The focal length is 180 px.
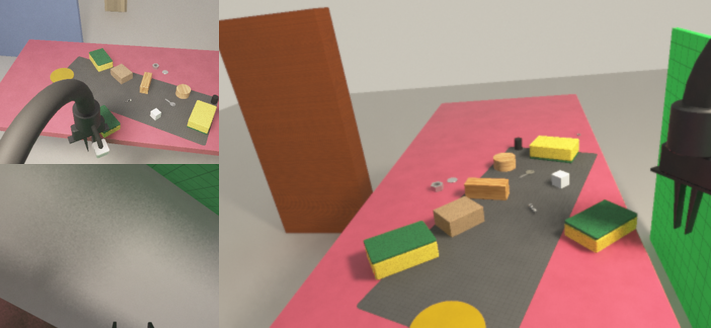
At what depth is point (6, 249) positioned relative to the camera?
84.6 centimetres

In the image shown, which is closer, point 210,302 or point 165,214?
point 165,214

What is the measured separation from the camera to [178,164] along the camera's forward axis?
0.561 metres

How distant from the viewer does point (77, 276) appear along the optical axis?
0.873 meters

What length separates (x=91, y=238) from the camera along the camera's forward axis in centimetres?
82.9

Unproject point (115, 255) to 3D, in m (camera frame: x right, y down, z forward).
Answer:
(0.028, 0.043, 0.846)

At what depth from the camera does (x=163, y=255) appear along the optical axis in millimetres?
844

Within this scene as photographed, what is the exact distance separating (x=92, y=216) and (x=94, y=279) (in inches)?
11.93

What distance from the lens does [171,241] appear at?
828mm

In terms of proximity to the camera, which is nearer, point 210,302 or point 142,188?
point 142,188

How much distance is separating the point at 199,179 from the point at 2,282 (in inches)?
37.74

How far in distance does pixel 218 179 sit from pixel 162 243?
385 millimetres

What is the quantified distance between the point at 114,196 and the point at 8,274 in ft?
2.055

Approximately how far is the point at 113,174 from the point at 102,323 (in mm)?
733

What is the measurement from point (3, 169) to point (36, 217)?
0.235 m

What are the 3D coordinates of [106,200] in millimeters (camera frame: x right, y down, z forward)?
(-14, -202, 790)

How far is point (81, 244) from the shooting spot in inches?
32.92

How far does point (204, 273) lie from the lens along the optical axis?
0.863 meters

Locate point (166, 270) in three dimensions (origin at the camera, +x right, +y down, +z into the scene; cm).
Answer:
(27.6, 12.0, 86.1)

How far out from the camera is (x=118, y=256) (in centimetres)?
84.8
